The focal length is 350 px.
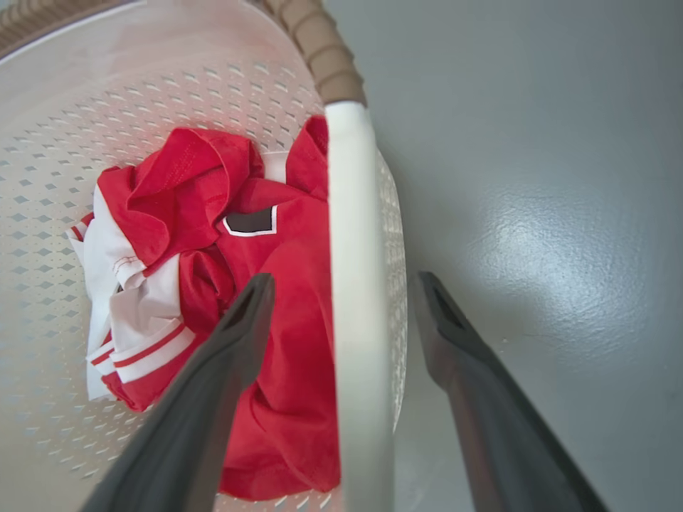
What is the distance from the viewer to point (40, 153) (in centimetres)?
20.7

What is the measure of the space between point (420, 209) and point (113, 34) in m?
0.165

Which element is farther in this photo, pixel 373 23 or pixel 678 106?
pixel 373 23

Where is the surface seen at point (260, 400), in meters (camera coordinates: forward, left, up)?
(0.155, 0.036, -0.065)

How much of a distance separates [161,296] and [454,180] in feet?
0.617

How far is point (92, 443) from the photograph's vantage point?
0.704 feet

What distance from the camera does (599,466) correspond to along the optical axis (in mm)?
186

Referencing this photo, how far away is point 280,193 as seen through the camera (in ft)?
0.658

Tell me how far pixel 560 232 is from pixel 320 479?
17.1cm

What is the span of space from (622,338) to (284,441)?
17.5cm

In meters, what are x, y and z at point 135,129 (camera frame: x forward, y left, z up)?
(0.196, 0.120, 0.074)

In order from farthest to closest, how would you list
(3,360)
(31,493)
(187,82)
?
(3,360)
(31,493)
(187,82)

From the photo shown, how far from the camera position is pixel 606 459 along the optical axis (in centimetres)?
18.5

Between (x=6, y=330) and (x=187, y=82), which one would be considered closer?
(x=187, y=82)

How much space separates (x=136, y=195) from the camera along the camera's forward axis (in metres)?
0.198

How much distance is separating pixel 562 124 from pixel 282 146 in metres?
0.150

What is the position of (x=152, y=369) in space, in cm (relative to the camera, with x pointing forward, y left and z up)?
(17.8, 9.9, -6.0)

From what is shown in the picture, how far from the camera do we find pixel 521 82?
18.7 cm

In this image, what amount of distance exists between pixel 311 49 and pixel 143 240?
0.600ft

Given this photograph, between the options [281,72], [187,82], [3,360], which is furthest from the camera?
[3,360]

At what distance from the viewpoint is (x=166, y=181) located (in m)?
0.203

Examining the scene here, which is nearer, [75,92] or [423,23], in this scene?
[75,92]

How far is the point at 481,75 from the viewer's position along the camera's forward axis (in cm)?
19.3
